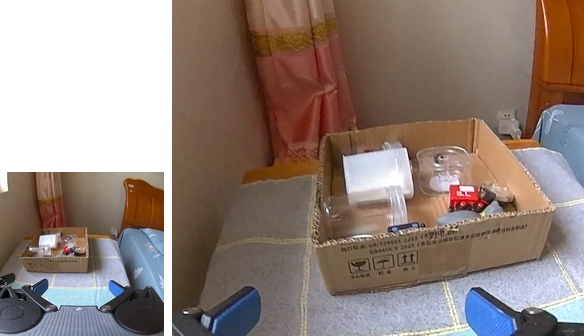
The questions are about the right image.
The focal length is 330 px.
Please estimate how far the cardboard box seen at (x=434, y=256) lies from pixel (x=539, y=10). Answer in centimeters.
101.4 cm
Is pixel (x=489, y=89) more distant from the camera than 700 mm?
Yes
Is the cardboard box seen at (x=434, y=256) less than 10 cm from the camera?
No
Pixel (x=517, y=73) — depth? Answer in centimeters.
118.6 cm
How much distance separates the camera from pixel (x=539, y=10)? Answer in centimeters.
93.7 cm
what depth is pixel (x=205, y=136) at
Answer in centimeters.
53.9 cm
